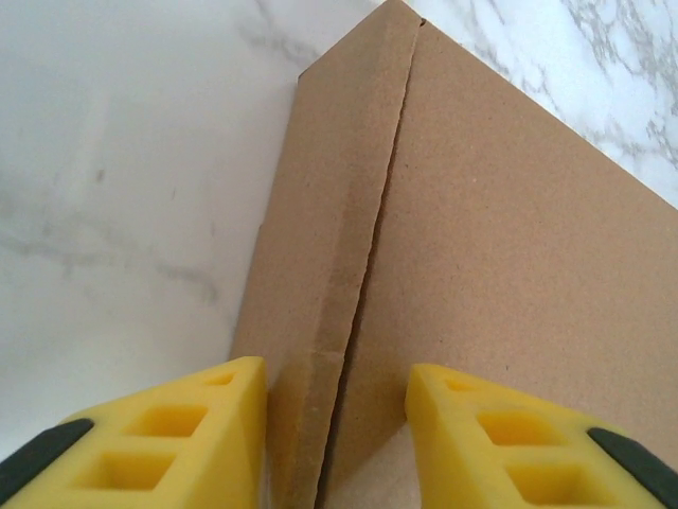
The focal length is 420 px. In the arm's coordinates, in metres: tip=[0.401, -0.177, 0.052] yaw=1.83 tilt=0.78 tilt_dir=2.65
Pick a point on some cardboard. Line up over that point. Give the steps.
Cardboard: at (446, 228)
Spot straight below the gripper: (341, 382)
Offset right in the picture ≈ 0.026 m
Offset up in the picture ≈ 0.036 m
Picture right, in the arm's axes = (cos(yaw), sin(yaw)) = (cos(1.83), sin(1.83)) = (-0.256, 0.967)
Picture up, in the arm's axes = (-sin(yaw), cos(yaw)) = (-0.967, -0.256)
Move = offset right * picture right + offset up * picture up = 0.026 * (-0.256, 0.967) + 0.036 * (-0.967, -0.256) = (-0.041, 0.016) m
Target = tip + move = (0.401, -0.177) + (-0.041, 0.016) = (0.360, -0.161) m
Distance to move = sqrt((-0.041)^2 + 0.016^2) = 0.044 m
Lined up before the move (within 0.02 m)? 0.044 >= 0.02, so no
